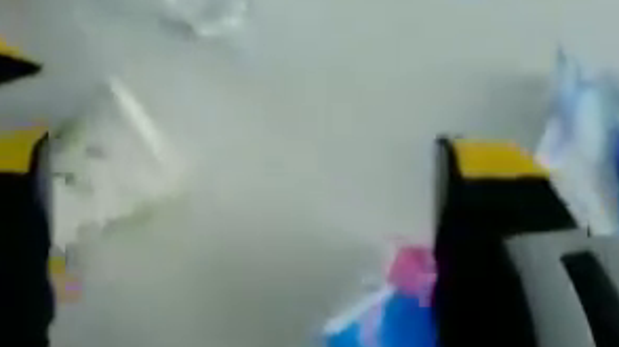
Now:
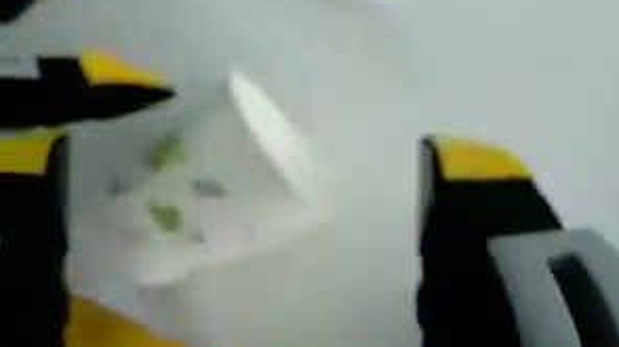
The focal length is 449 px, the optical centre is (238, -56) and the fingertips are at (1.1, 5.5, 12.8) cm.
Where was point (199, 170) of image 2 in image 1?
[90, 154]
